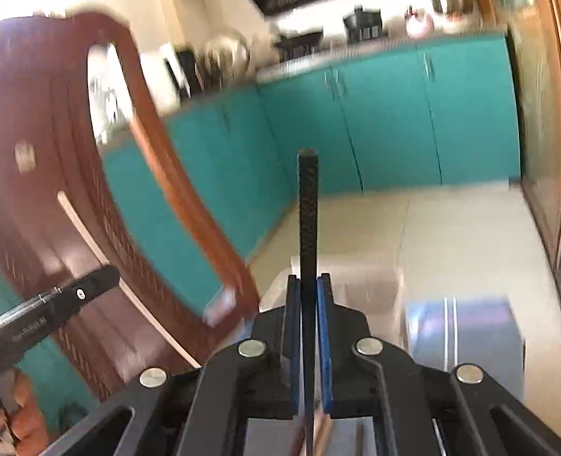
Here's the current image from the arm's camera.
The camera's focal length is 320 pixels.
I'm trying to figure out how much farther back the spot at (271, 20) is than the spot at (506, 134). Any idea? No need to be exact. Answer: Depth difference is 630mm.
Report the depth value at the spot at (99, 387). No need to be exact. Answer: Estimated at 301mm.
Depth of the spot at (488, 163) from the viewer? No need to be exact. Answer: 1304mm.
